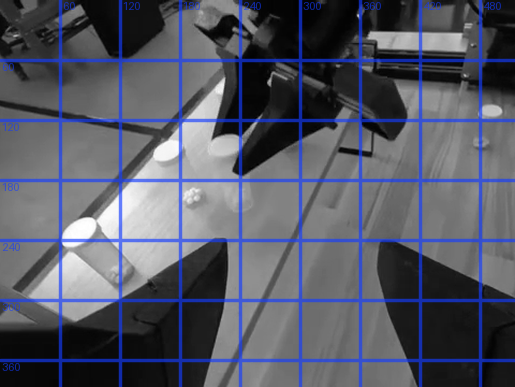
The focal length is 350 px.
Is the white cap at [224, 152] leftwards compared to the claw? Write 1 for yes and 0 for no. 1
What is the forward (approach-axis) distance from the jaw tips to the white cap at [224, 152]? 16.3 cm.
